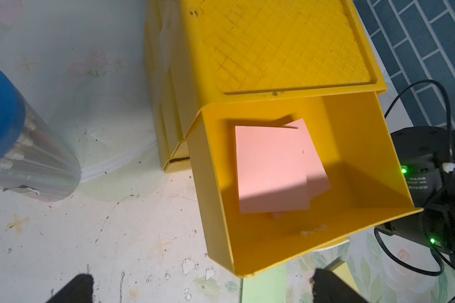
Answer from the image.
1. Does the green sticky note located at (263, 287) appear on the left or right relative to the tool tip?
right
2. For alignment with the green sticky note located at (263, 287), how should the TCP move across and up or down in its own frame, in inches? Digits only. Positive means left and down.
(-3.7, 10.2)
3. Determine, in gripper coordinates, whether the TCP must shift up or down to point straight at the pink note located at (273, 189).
down
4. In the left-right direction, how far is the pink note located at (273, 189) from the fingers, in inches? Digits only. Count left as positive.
-2.6
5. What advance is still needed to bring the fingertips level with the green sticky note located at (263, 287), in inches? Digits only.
6.4
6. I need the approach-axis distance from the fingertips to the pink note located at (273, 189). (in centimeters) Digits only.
11.3
